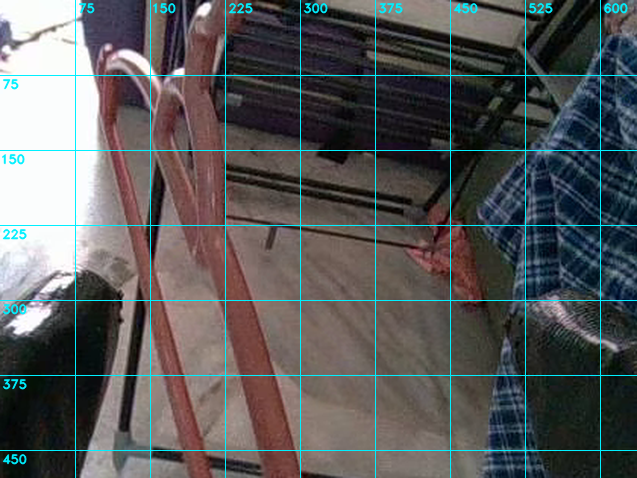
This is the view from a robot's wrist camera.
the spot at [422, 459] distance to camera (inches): 37.9
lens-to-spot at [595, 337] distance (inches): 3.2
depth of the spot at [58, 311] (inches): 3.1
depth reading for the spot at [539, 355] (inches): 3.7
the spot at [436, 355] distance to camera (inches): 45.0
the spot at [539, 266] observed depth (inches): 14.8
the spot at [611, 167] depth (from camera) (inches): 13.8
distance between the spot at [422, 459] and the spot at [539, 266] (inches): 26.5
